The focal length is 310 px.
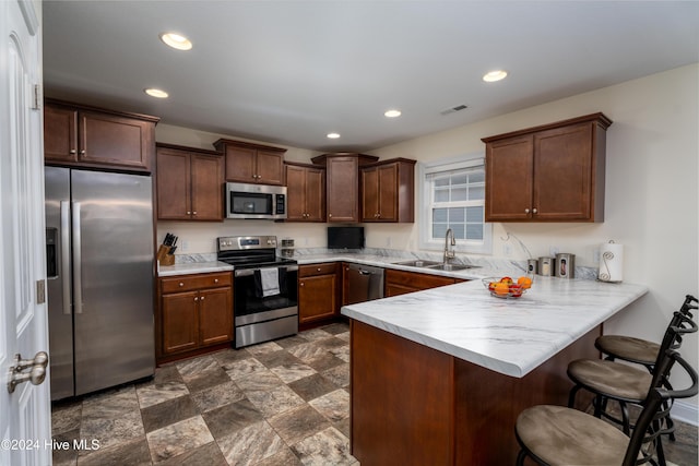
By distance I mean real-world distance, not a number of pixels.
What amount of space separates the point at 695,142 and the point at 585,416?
2219mm

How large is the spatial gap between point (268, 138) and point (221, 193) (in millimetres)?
1011

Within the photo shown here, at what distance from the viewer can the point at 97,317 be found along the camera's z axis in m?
2.47

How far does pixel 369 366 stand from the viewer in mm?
1606

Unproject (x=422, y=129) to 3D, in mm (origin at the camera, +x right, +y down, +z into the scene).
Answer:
(869, -1242, 3756)

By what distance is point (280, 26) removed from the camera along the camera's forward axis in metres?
1.81

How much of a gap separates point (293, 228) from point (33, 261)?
11.1ft

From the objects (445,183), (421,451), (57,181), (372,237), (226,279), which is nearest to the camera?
(421,451)

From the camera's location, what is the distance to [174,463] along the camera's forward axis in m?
1.79

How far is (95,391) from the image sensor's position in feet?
8.25

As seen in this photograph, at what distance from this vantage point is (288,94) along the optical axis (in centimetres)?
273

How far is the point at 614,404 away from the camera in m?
2.46

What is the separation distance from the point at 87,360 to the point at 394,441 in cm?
246

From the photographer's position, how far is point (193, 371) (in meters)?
2.90

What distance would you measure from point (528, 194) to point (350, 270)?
2240 millimetres

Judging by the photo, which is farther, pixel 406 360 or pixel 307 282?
pixel 307 282

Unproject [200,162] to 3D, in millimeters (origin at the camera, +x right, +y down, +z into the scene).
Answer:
(-1653, -787, 3480)

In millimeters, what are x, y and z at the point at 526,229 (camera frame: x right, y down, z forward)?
(1756, -32, 3105)

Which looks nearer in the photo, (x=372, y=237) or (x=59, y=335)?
(x=59, y=335)

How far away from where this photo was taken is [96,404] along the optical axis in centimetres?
239

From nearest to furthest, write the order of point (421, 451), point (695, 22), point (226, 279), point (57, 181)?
point (421, 451) → point (695, 22) → point (57, 181) → point (226, 279)

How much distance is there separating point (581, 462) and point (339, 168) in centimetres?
389

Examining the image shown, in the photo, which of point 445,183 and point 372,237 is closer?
point 445,183
